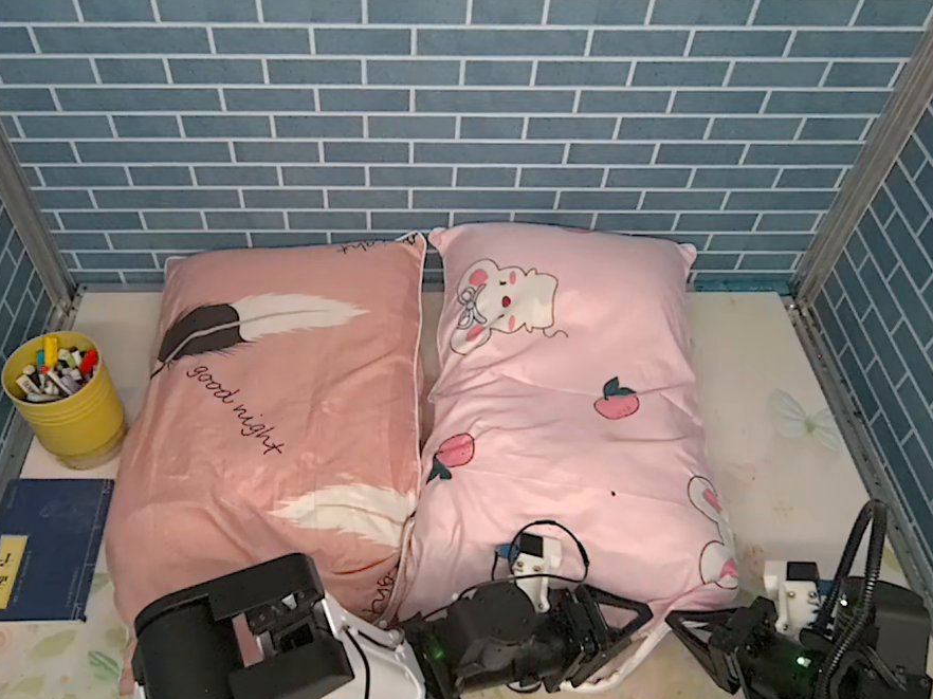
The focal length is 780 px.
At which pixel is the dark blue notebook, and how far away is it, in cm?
(37, 564), 92.9 cm
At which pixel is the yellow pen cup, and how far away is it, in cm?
(59, 380), 94.5 cm
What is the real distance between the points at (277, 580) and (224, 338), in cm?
59.1
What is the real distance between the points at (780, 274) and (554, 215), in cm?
39.9
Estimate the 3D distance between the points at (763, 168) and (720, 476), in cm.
44.1
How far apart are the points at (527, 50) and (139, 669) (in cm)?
81.3
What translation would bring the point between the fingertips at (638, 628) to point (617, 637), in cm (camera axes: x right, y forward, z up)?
-3.8, -6.1, 1.3
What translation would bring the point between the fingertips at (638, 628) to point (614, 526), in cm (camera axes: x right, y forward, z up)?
-1.1, 5.1, 9.3
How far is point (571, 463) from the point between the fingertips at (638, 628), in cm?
18.6
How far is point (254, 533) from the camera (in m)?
0.87
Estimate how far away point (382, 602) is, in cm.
88.0
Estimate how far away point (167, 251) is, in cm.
121.7
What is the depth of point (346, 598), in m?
0.86
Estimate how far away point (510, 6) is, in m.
0.92
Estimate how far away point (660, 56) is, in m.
0.97
